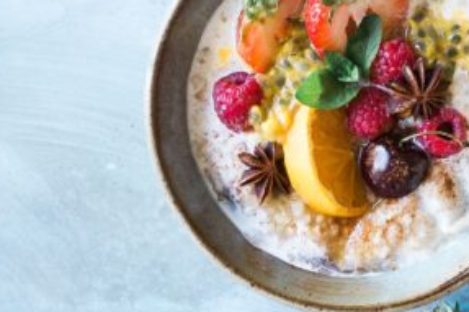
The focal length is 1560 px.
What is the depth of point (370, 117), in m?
0.641
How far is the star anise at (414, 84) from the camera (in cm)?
63.8
